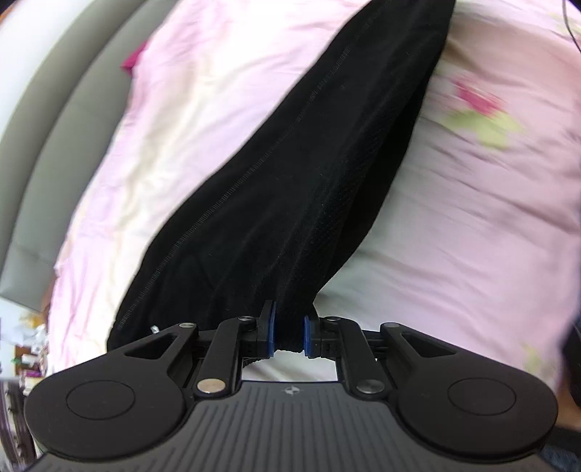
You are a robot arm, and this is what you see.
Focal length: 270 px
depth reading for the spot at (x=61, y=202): 78.4 cm
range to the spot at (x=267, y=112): 39.3 cm
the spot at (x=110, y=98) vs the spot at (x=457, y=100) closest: the spot at (x=457, y=100)
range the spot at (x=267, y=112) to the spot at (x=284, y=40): 19.3 cm
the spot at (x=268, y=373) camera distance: 25.9 cm
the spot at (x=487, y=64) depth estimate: 22.2 cm
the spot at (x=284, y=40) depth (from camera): 42.4 cm
